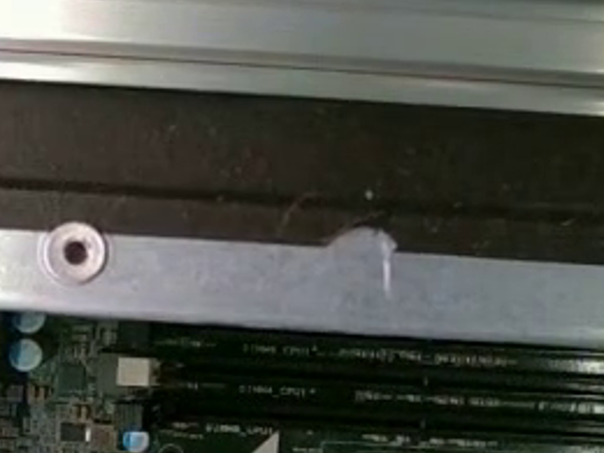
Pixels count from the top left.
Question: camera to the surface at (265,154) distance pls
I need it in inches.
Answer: 2.9

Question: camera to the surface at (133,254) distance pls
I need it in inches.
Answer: 2.9

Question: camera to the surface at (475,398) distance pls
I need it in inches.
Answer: 8.8

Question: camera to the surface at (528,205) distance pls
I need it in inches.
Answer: 2.9

